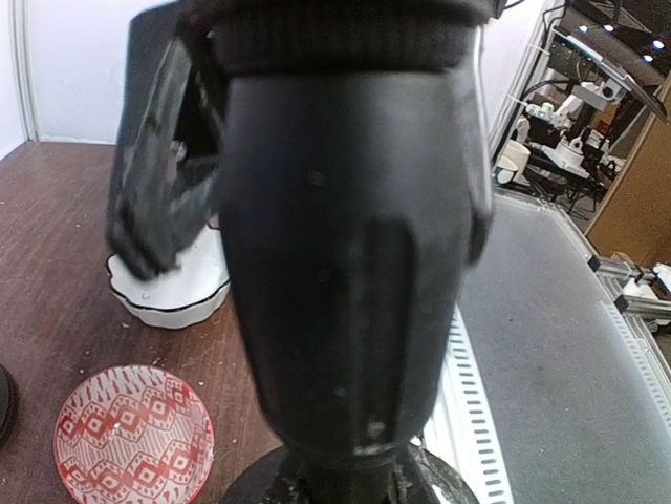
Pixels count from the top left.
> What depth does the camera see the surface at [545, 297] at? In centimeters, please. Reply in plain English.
That's 49.0 centimeters.
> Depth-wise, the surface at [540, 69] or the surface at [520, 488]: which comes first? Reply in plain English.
The surface at [520, 488], I think.
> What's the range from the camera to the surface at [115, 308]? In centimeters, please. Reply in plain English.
Maybe 31.5 centimeters.
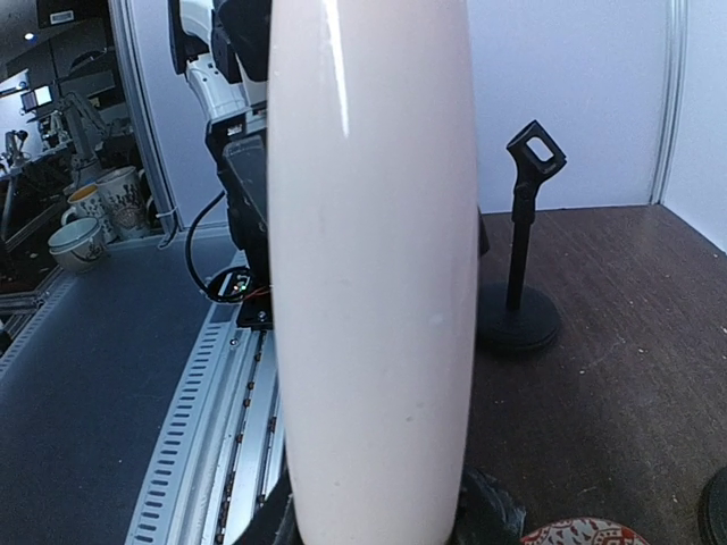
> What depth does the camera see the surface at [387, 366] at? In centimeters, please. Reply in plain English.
That's 4.9 centimeters.
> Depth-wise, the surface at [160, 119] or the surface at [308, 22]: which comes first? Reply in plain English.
The surface at [308, 22], I think.
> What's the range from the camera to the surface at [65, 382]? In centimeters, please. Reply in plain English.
Maybe 36.5 centimeters.
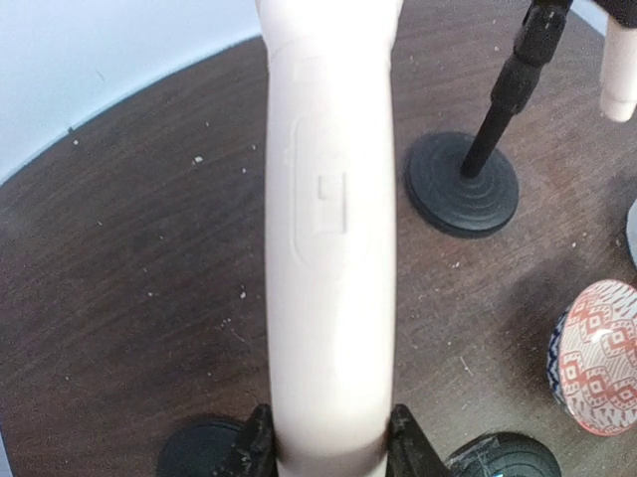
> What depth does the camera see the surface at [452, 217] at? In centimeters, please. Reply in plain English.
That's 26.3 centimeters.
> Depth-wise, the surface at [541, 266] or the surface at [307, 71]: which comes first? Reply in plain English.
The surface at [307, 71], I think.
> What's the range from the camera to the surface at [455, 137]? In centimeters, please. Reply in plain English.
Maybe 28.8 centimeters.
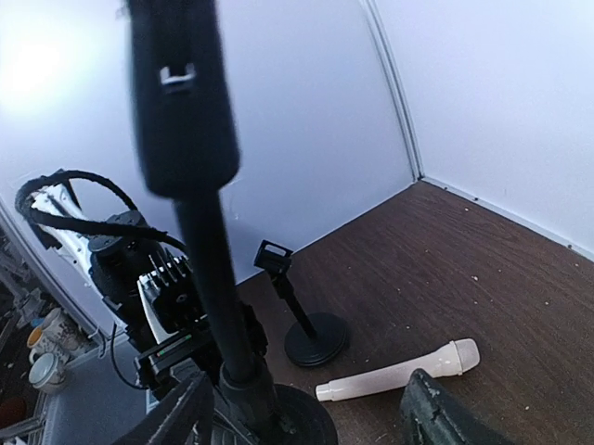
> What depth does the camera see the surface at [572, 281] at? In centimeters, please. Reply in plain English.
That's 38.1 centimeters.
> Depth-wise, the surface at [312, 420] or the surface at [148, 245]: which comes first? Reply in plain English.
The surface at [312, 420], I think.
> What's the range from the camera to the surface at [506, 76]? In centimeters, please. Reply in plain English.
Maybe 44.2 centimeters.
